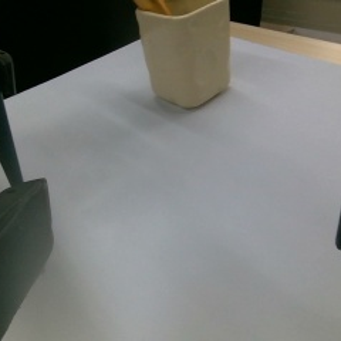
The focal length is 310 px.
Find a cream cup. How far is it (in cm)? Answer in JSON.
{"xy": [186, 54], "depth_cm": 31.8}
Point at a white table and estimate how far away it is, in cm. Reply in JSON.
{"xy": [206, 206], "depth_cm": 25.9}
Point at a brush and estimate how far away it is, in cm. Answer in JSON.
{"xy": [2, 138], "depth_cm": 19.6}
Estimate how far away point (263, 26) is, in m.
1.512
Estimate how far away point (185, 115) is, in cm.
36.3
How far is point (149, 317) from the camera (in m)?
0.200
